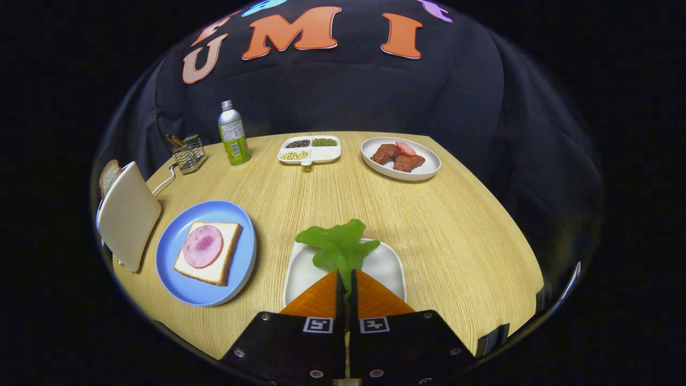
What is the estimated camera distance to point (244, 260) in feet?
0.634

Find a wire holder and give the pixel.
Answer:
[188,153]

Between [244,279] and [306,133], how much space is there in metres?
0.584

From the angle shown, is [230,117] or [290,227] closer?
[290,227]

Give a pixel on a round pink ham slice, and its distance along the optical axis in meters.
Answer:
(203, 245), 0.177 meters

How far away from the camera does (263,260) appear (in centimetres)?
20.5

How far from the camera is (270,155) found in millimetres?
444

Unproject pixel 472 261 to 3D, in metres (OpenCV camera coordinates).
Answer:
(0.198, 0.112, 0.209)

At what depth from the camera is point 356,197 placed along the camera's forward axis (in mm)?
320

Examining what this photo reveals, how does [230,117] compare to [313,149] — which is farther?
[313,149]

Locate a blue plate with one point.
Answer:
[177,279]

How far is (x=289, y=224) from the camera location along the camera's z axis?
0.852 feet

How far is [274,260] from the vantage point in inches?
8.20

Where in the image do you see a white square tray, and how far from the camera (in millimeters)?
(387, 264), 203 millimeters

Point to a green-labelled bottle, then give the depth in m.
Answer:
(233, 134), 0.333 m

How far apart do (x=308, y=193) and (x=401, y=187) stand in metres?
0.189

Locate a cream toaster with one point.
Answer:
(128, 214)

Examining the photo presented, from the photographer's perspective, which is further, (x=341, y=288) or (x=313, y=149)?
(x=313, y=149)

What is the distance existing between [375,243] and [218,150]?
636mm

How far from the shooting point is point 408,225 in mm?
271

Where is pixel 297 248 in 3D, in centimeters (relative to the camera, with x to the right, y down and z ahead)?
(-6.4, 7.1, 21.2)

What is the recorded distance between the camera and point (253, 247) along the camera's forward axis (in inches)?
7.39

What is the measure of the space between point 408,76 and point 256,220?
27.93 inches
